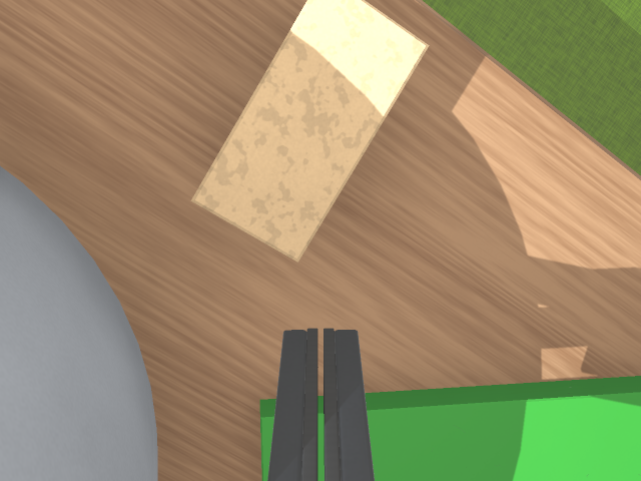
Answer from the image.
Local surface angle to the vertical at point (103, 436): 6 deg
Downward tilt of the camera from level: 78 deg
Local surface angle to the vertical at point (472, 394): 0 deg
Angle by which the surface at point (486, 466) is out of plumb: 90 deg
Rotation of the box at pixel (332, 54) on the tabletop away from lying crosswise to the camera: 59 deg
